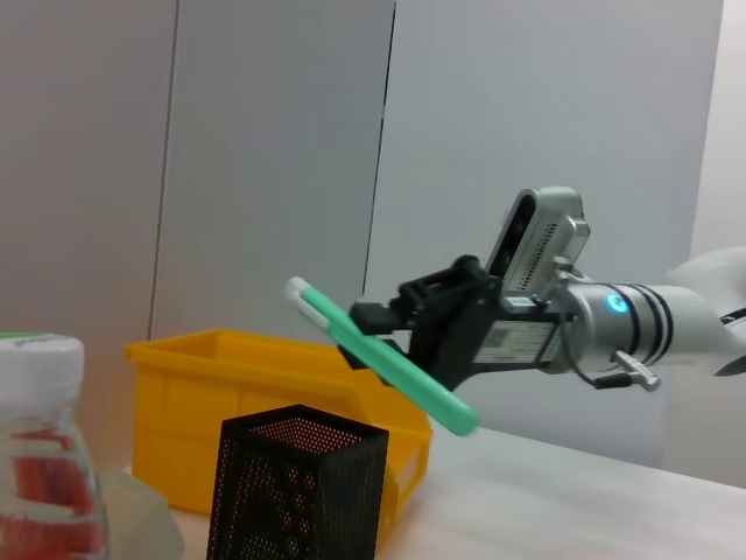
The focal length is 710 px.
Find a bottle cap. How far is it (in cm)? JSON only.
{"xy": [40, 364], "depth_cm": 22.2}
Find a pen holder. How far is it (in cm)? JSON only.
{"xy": [298, 481], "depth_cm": 37.6}
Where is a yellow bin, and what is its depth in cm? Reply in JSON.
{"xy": [201, 379], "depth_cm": 52.7}
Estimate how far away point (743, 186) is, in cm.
216.4
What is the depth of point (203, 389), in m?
0.527
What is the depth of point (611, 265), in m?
0.866
